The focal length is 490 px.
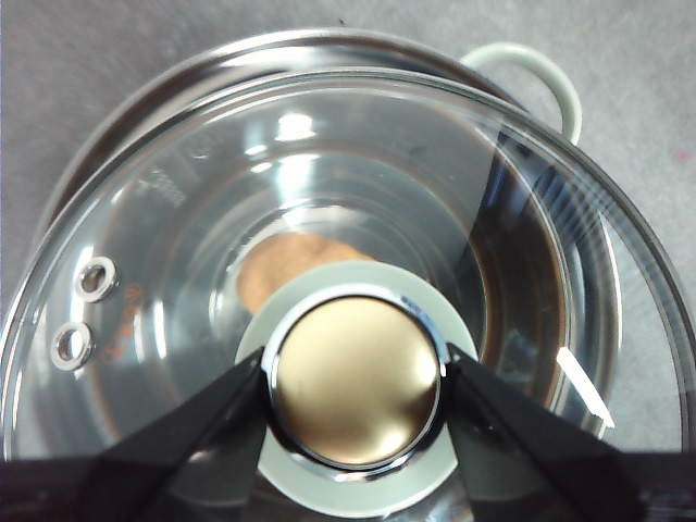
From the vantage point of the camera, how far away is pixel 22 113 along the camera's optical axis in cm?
34.5

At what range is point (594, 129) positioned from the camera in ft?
1.242

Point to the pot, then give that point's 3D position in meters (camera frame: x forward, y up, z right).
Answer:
(552, 79), at (0.256, 0.094, 0.101)

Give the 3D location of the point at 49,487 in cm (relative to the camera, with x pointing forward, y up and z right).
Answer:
(5.3, -2.4, -3.3)

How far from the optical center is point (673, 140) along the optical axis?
1.265 feet

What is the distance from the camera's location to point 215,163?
7.17 inches

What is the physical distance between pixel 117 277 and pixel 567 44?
1.202 feet

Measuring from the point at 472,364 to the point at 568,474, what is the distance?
0.048 m

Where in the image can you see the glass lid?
[195, 250]

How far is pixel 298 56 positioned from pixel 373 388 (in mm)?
141

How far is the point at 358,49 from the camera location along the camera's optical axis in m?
0.196

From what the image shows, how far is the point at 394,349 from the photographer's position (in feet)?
0.361

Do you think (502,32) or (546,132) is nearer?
(546,132)

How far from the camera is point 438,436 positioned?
0.113 metres

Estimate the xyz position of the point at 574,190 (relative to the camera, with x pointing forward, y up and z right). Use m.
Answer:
(0.176, 0.025, 0.077)

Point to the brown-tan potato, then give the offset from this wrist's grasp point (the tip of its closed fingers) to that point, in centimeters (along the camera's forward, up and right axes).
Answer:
(285, 264), offset (6.2, 2.6, -2.8)

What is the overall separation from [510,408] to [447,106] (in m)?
0.117

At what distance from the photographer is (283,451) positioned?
0.117 m

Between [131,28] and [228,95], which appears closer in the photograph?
[228,95]
